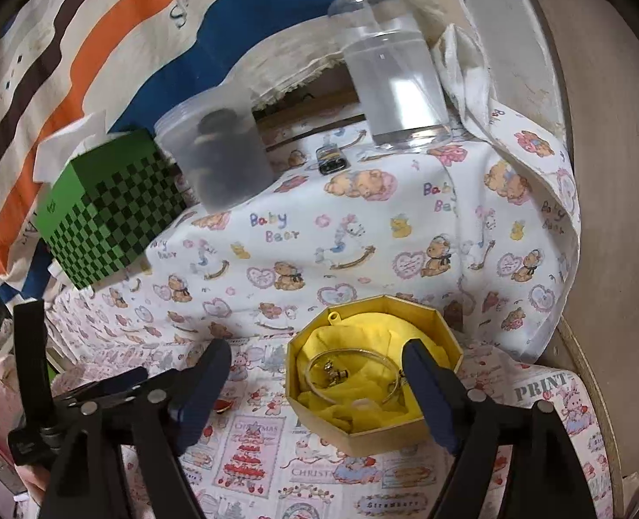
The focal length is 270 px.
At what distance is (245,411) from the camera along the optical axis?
201mm

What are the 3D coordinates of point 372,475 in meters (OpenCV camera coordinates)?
(0.035, 0.137, 0.125)

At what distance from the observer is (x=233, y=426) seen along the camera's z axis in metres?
0.188

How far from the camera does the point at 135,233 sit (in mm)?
231

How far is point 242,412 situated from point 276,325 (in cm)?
10.0

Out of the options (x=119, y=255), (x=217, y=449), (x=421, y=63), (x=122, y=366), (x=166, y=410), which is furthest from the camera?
(x=122, y=366)

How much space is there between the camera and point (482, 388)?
156 millimetres

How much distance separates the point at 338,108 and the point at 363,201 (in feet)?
0.466

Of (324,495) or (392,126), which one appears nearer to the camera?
(324,495)

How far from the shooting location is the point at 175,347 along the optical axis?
1.023 ft

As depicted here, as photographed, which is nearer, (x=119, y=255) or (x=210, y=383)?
(x=210, y=383)

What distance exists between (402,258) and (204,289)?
0.639 ft

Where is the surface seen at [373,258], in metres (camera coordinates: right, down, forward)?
(0.041, -0.001, 0.198)

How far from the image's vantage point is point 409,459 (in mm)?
128

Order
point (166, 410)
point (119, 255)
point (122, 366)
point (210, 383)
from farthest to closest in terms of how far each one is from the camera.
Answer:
point (122, 366) → point (119, 255) → point (210, 383) → point (166, 410)

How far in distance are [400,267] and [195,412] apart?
0.572 ft

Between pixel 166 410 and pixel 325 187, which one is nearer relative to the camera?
pixel 166 410

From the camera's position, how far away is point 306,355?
19.3 cm

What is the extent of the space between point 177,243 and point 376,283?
18.6 centimetres

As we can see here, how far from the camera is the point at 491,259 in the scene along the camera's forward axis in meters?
0.186

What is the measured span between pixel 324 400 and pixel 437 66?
252mm

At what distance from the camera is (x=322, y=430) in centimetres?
14.1

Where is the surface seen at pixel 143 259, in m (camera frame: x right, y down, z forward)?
(-0.192, -0.002, 0.242)
